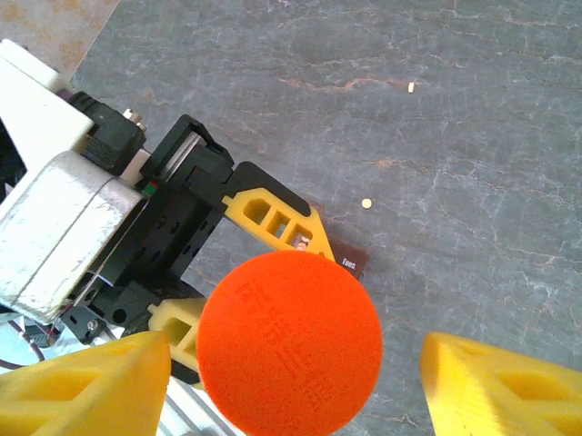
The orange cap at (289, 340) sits 0.005 m from the gripper's fingertips.
